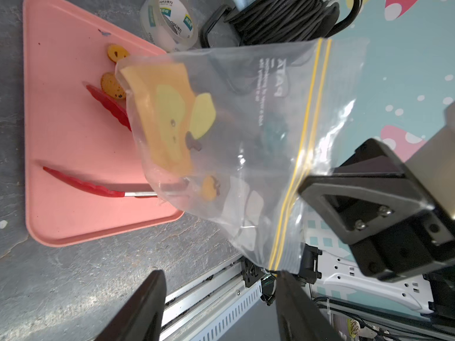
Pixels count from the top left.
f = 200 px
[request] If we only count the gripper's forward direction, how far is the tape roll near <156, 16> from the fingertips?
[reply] Approximately 357 mm
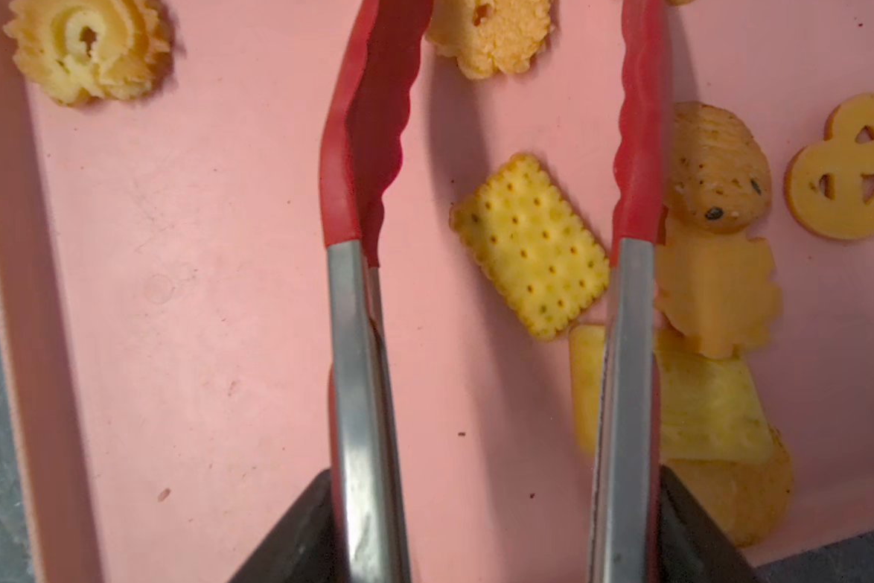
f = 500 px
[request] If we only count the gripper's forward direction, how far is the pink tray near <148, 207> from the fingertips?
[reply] Approximately 71 mm
